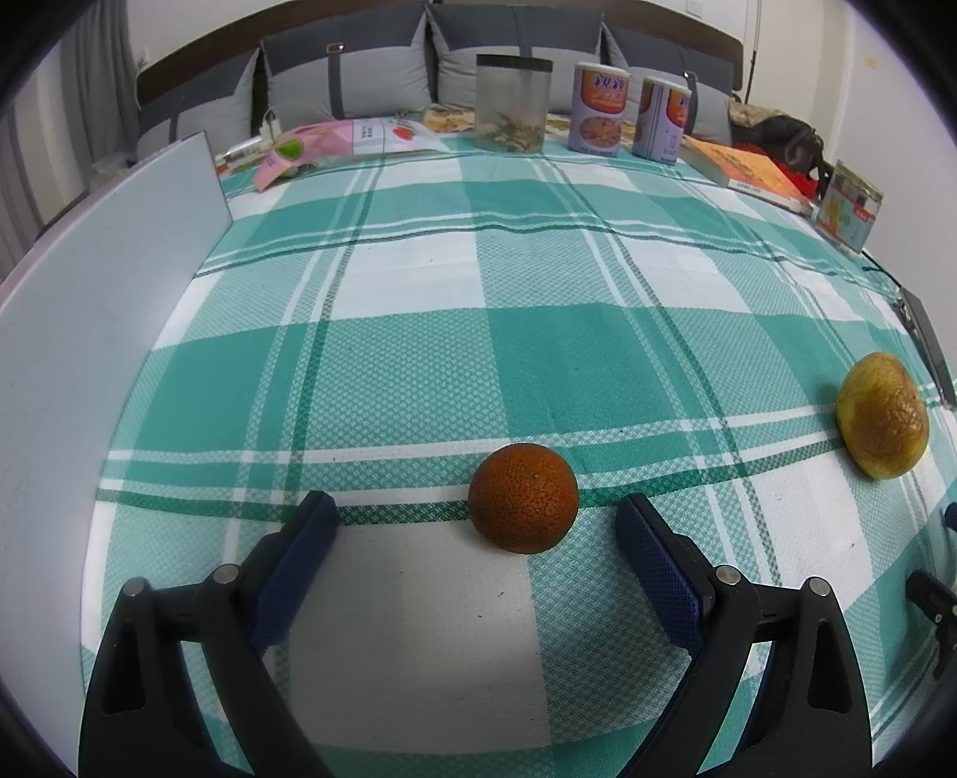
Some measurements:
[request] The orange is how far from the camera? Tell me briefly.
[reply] It's roughly 3.7 inches from the lens.
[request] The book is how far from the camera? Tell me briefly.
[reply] It's roughly 13.8 inches from the lens.
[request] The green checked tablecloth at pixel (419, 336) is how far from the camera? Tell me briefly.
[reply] It's roughly 6.4 inches from the lens.
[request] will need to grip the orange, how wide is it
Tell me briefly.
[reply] About 1.2 inches across.
